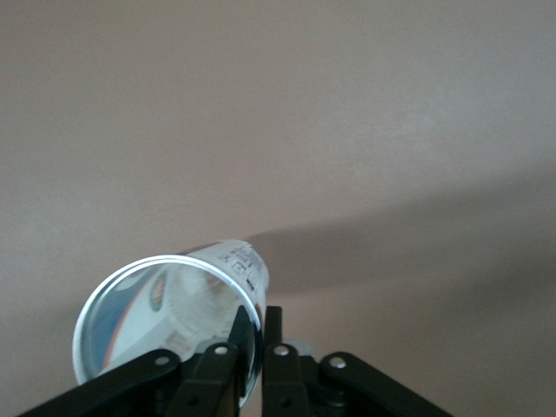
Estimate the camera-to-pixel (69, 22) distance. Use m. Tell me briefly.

Around 0.374 m.

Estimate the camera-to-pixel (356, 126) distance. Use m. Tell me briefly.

Around 0.394 m.

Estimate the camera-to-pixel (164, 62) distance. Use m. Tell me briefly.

Around 0.381 m.

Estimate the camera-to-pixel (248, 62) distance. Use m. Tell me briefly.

Around 0.386 m.

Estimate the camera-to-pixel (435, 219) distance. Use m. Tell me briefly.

Around 0.399 m.

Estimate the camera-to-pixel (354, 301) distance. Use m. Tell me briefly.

Around 0.393 m.

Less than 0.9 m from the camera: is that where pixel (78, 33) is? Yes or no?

Yes.

